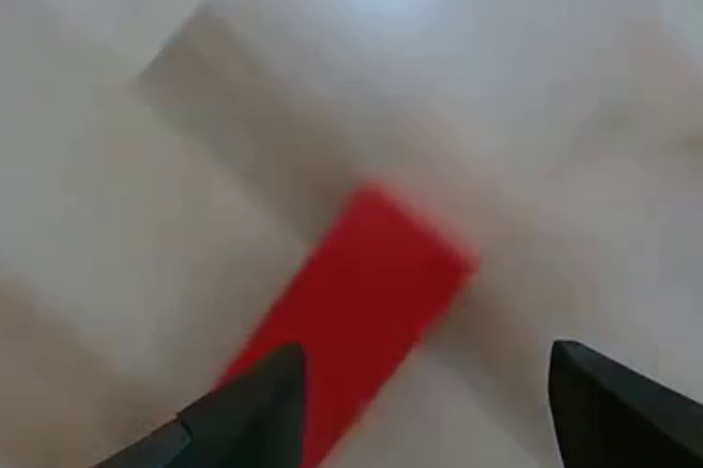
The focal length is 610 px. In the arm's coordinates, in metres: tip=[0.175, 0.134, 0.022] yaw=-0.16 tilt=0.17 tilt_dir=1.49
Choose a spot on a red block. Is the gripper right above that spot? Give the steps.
Red block: pixel (373, 288)
Spot straight below the gripper: (421, 342)
Gap right in the image ≈ -0.010 m
Gap up in the image ≈ 0.012 m
Image right, in the arm's axes = (cos(yaw), sin(yaw)) = (cos(-0.16), sin(-0.16)) = (0.987, -0.159)
Image up, in the arm's axes = (-sin(yaw), cos(yaw)) = (0.159, 0.987)
Move = gap right * image right + gap up * image up = -0.010 * (0.987, -0.159) + 0.012 * (0.159, 0.987) = (-0.008, 0.013) m
Target = tip + move = (0.175, 0.134) + (-0.008, 0.013) = (0.167, 0.147) m
Distance to move = sqrt((-0.008)^2 + 0.013^2) = 0.015 m
Lined up (within 0.02 m)? 0.015 < 0.02, so yes
